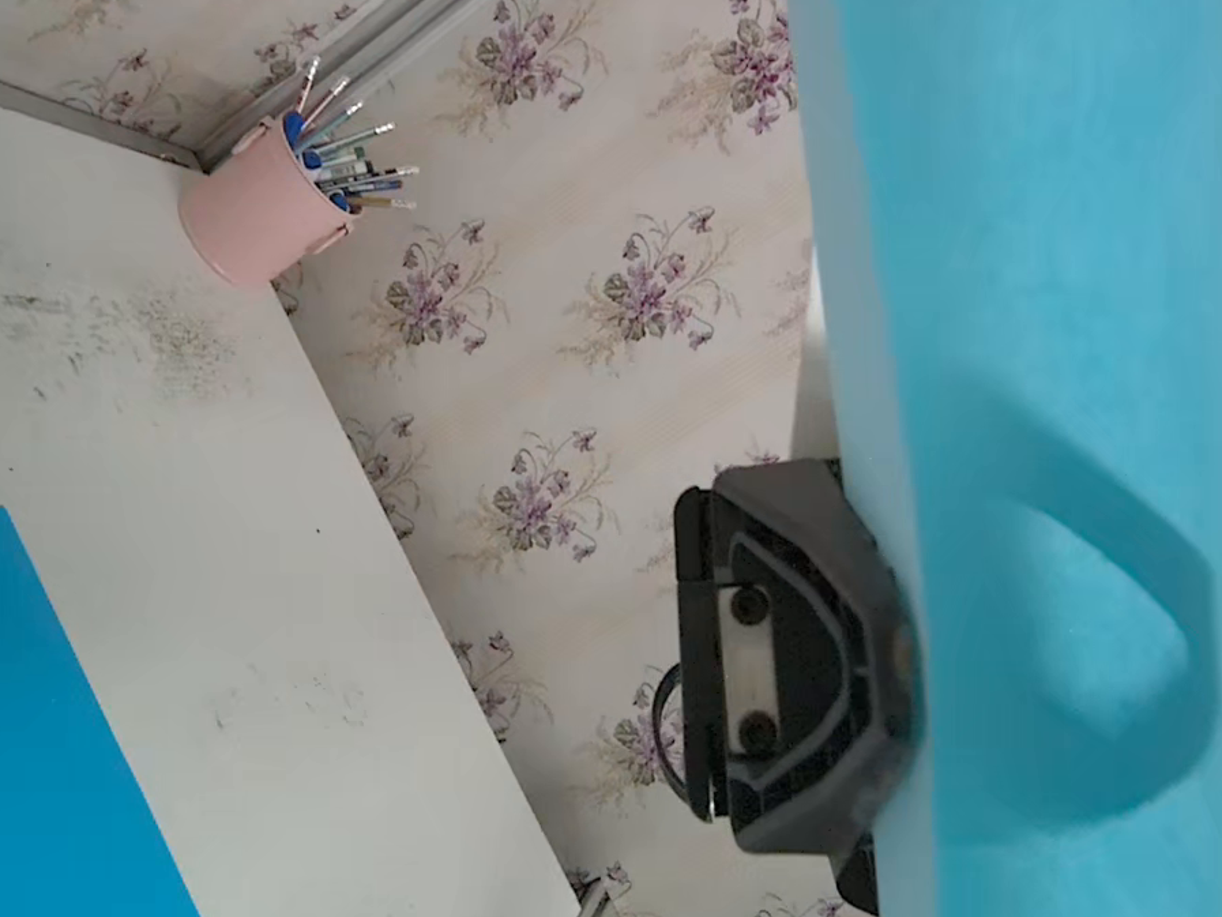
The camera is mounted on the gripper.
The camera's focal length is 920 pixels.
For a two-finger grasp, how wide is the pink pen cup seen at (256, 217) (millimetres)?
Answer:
A grasp on the pink pen cup seen at (256, 217) requires a jaw opening of about 116 millimetres.
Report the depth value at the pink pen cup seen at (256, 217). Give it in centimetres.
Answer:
The estimated depth of the pink pen cup seen at (256, 217) from the camera is 75.7 centimetres.
